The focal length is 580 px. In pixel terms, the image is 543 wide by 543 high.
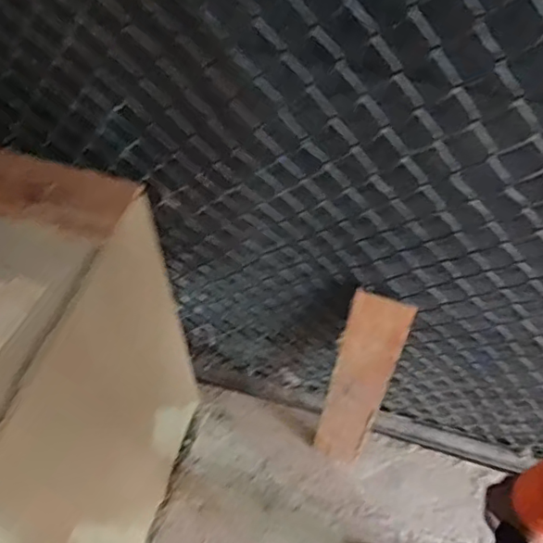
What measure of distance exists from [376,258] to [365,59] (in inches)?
15.16

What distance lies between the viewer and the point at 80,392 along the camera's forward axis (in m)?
0.875

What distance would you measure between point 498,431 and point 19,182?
1196 mm

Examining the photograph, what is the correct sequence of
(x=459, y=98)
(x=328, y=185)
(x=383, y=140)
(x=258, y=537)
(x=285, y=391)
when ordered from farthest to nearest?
(x=285, y=391), (x=258, y=537), (x=328, y=185), (x=383, y=140), (x=459, y=98)

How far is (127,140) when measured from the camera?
2.999 feet

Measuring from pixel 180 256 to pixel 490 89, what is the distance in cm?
67.1

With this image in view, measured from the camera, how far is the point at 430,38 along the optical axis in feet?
2.060

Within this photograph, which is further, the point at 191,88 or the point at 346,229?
the point at 346,229

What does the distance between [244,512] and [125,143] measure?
2.877ft

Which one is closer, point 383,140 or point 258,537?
point 383,140

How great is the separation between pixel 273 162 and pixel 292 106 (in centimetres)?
11.1

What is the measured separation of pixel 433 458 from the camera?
4.504ft

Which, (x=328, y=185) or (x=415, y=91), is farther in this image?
(x=328, y=185)

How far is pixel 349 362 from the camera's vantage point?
1.163m

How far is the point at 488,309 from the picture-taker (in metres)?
1.012

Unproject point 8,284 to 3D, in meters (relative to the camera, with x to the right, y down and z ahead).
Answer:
(-0.316, 0.015, 0.678)

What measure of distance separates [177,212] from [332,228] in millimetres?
280

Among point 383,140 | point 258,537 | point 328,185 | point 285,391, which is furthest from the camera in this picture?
point 285,391

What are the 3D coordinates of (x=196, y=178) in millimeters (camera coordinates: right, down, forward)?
(-122, -151, 939)

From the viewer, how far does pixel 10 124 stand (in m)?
0.952

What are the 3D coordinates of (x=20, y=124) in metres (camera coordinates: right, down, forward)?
(-0.418, -0.245, 0.948)

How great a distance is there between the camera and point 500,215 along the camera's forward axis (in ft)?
2.653

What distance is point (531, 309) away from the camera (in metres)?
0.983
